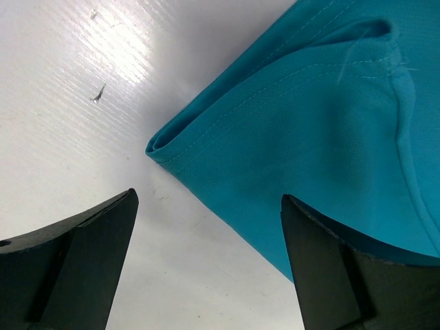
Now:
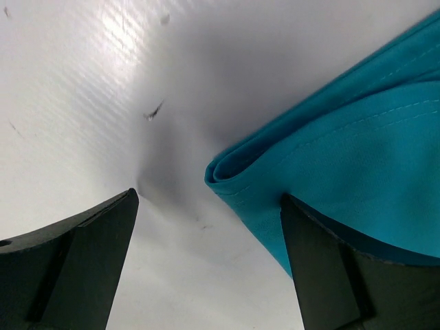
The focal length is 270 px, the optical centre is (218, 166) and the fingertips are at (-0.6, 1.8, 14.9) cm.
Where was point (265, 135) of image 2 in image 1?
[193, 108]
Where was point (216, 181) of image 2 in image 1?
[152, 151]
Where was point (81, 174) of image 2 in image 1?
[45, 158]
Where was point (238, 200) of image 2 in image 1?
[177, 167]
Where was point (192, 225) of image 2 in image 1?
[151, 197]
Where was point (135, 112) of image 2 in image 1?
[82, 97]
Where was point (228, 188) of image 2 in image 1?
[162, 155]
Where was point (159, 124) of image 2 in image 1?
[104, 105]
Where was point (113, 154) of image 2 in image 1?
[70, 137]
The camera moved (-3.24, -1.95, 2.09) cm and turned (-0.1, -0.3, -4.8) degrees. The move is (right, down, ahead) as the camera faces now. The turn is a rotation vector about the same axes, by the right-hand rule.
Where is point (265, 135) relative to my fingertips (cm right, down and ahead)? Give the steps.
In image 1: (193, 108)
Lens distortion: small
Without the rotation = (193, 108) rotated by (0.1, 0.3, 4.8) degrees = (199, 106)
Parallax in x = 199 - 265 = -66 px
Pixels from centre = 199 - 218 = -19 px
Depth = (focal length × move right - pixels from centre × move ahead) / parallax = (270 × (-3.24) - (-19) × 2.09) / (-66) = (-874.8 - (-39.71)) / (-66) = -835.09 / (-66) = 12.7 cm
Right of the camera = (x - centre x) × depth / focal length = (265 - 218) × 12.7 / 270 = 2.2 cm
Down from the camera = (y - centre y) × depth / focal length = (135 - 166) × 12.7 / 270 = -1.5 cm
From the fingertips = (right, down, depth) - fingertips = (2.2, -1.5, 12.7) - (-0.6, 1.8, 14.9) = (2.8, -3.3, -2.2) cm
Between the fingers? no
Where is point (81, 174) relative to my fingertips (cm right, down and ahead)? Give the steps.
In image 1: (45, 158)
Lens distortion: small
Without the rotation = (45, 158) rotated by (0.1, 0.3, 4.8) degrees = (48, 143)
Parallax in x = 48 - 81 = -33 px
Pixels from centre = 48 - 218 = -170 px
Depth = (focal length × move right - pixels from centre × move ahead) / parallax = (270 × (-3.24) - (-170) × 2.09) / (-33) = (-874.8 - (-355.3)) / (-33) = -519.5 / (-33) = 15.7 cm
Right of the camera = (x - centre x) × depth / focal length = (81 - 218) × 15.7 / 270 = -8.0 cm
Down from the camera = (y - centre y) × depth / focal length = (174 - 166) × 15.7 / 270 = 0.5 cm
From the fingertips = (right, down, depth) - fingertips = (-8.0, 0.5, 15.7) - (-0.6, 1.8, 14.9) = (-7.4, -1.3, 0.8) cm
Between the fingers? no
